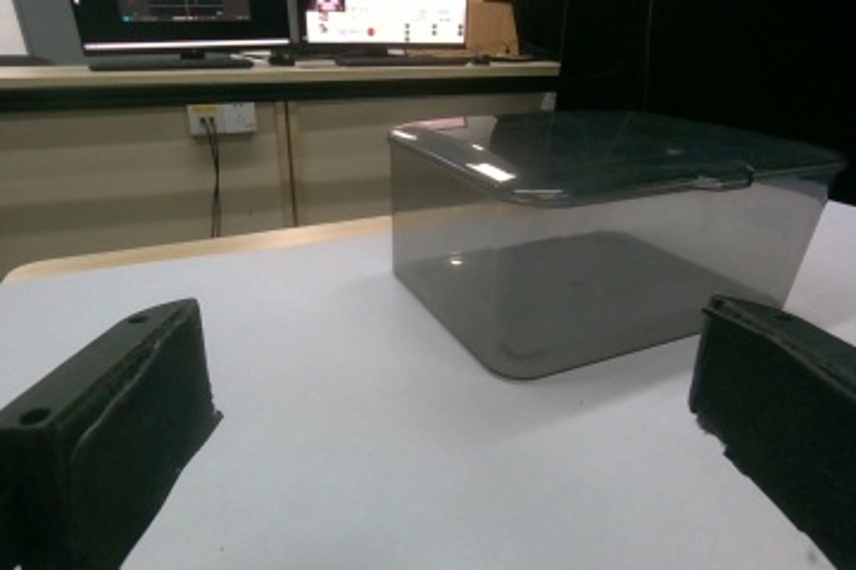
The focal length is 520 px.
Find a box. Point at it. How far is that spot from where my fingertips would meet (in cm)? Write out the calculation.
Where the fingertips would meet: pixel (441, 319), depth ≈ 11.4 cm
Box: pixel (595, 238), depth ≈ 24.1 cm
Forward = object depth − fingertip depth = 24.1 − 11.4 = 12.7 cm
Right of the fingertips ≈ 8.3 cm
Down from the fingertips ≈ -2.9 cm
Distance = √(forward² + right² + down²) = √(12.7² + 8.3² + (-2.9)²) = 15.4 cm
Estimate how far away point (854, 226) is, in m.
0.479
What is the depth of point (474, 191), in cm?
25.2
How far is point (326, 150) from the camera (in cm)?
154.5
